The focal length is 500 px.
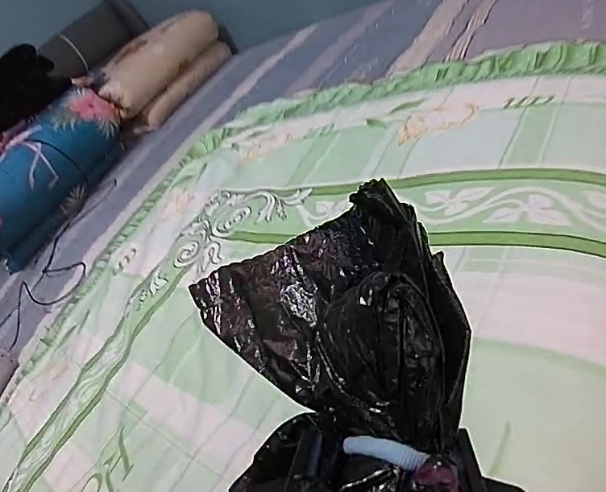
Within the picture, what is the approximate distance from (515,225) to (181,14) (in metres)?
2.036

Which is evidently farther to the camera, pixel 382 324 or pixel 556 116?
pixel 556 116

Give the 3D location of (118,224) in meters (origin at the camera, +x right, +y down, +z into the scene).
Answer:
(-0.462, -0.065, 1.184)

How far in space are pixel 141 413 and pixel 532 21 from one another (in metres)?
0.951

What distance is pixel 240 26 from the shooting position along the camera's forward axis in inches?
79.51

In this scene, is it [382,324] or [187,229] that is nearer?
[382,324]

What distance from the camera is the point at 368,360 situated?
11.6 centimetres

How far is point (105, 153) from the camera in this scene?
166.0cm

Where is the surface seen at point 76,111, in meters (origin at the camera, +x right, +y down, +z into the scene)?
(-0.789, -0.480, 1.548)

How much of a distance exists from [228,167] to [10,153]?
3.314 feet

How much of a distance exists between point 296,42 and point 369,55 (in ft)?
2.024

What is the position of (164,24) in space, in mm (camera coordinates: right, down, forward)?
(-625, -969, 1952)

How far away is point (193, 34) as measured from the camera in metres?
1.911

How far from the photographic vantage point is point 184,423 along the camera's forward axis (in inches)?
18.47

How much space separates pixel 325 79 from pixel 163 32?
108.9 centimetres

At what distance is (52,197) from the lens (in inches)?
59.24

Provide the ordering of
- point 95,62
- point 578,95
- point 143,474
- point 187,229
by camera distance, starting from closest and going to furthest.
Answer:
point 143,474
point 578,95
point 187,229
point 95,62

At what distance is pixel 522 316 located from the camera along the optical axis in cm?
32.2

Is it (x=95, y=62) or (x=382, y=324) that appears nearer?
(x=382, y=324)

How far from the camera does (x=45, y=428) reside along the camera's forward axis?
2.023 ft

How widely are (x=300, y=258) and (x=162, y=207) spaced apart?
2.770 ft

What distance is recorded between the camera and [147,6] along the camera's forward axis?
2.192 metres

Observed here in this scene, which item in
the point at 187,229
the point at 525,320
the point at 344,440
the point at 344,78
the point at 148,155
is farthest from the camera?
the point at 148,155
